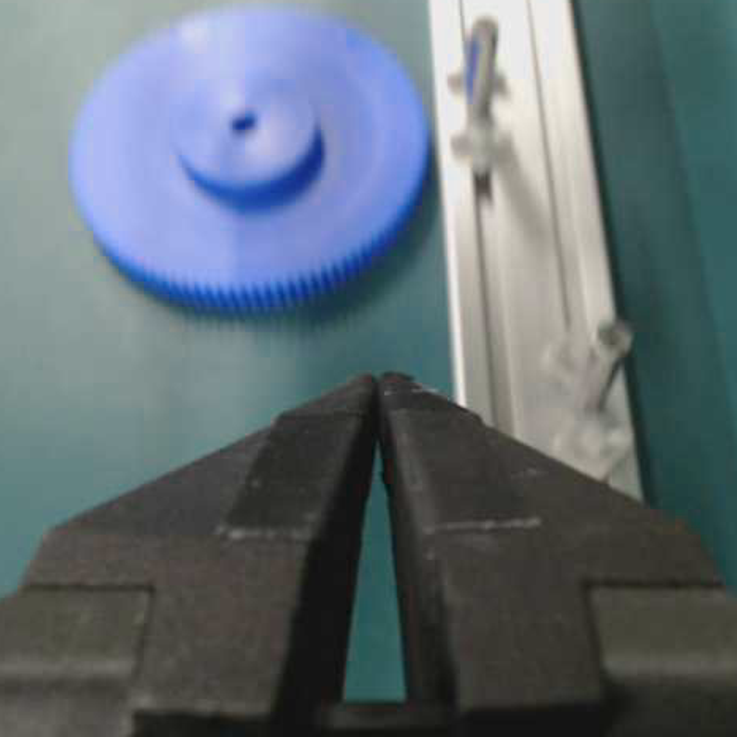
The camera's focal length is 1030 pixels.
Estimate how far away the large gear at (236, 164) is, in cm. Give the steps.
Real span ~ 14.9 cm
Endpoints: (95, 235), (409, 78)
Span in the image = sqrt((409 - 95)**2 + (235 - 78)**2) = 351 px
Depth = focal length * real span / span in the image = 1030 * 14.9 / 351 = 43.7 cm
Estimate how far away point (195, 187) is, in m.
0.43
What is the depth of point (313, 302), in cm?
40.8
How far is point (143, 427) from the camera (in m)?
0.39
